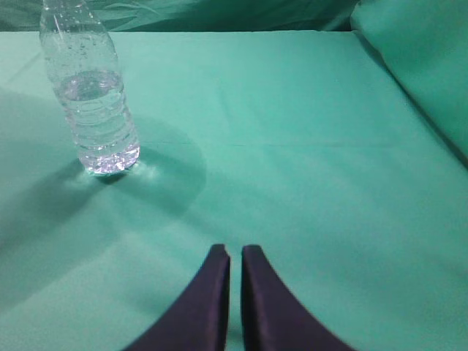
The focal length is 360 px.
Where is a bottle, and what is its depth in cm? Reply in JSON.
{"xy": [92, 95], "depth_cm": 28.4}
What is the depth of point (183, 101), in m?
0.46
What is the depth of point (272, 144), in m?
0.39
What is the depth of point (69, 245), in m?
0.29
